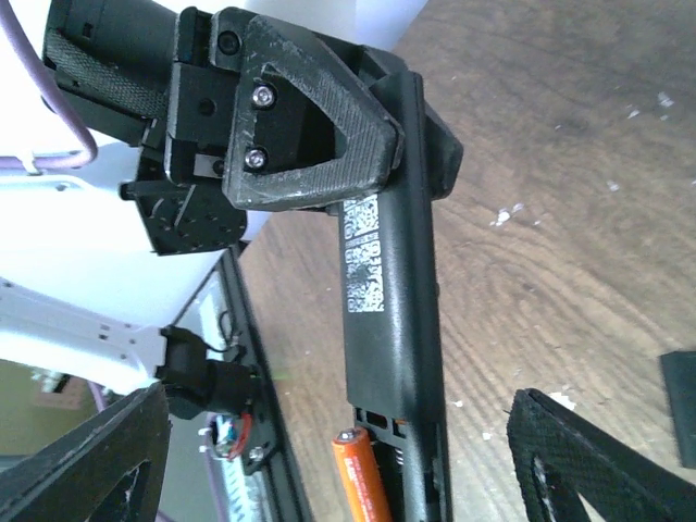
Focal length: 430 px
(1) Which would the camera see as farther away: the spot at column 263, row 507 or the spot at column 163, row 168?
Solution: spot at column 263, row 507
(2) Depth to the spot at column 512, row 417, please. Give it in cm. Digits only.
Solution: 9.6
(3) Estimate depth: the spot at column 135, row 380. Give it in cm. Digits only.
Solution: 42.2
